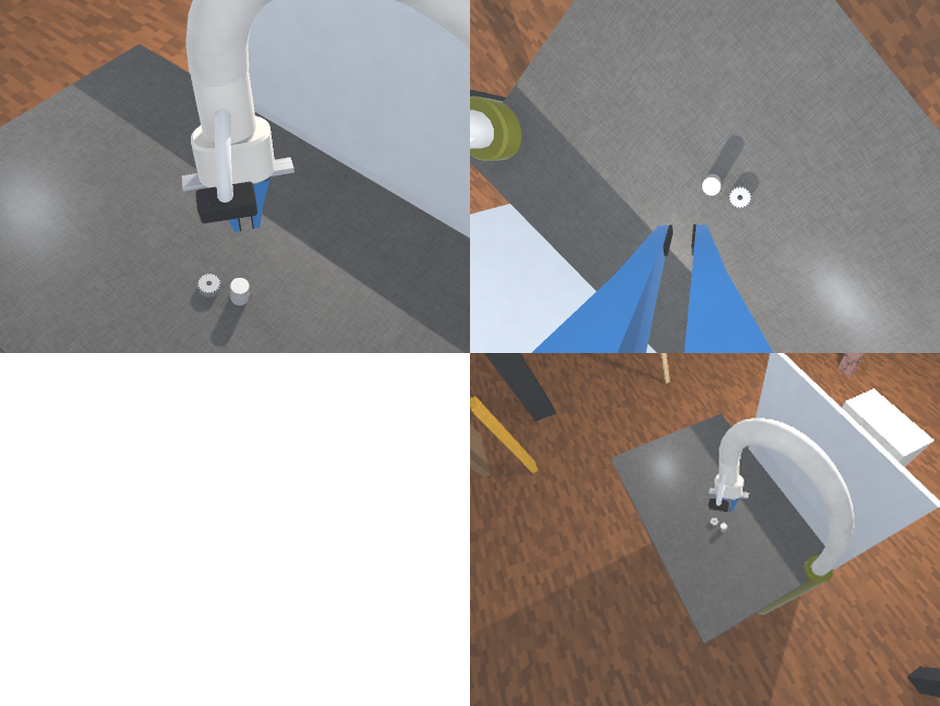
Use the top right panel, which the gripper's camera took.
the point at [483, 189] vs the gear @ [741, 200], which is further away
The point at [483, 189].
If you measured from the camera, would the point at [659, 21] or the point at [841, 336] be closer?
The point at [659, 21].
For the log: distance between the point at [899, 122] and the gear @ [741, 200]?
About 20 centimetres.
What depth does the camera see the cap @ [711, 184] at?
About 22 centimetres.
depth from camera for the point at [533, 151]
About 27 centimetres.
